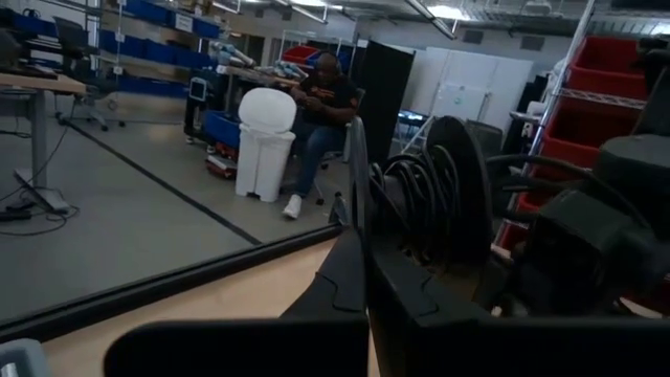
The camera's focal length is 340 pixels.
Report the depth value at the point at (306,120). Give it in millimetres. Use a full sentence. The distance from the camera to the point at (306,120) is 2889 millimetres.
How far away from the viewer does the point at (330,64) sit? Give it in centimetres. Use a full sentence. The point at (330,64) is at a depth of 284.2 centimetres.
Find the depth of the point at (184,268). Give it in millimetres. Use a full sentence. The range from the camera to the point at (184,268) is 381 millimetres.
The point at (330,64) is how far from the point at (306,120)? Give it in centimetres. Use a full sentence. A string stretched from the point at (306,120) to the point at (330,64) would measure 51.2 centimetres.
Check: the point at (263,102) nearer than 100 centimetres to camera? nope
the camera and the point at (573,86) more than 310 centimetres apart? nope
